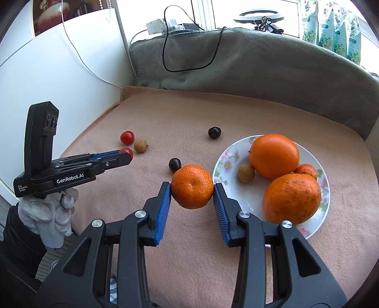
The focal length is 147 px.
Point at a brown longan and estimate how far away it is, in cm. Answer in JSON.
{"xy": [246, 173], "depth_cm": 18.9}
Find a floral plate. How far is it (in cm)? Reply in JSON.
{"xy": [223, 164], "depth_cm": 20.5}
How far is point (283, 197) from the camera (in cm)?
11.3
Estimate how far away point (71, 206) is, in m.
0.14
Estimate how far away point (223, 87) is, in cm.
34.8
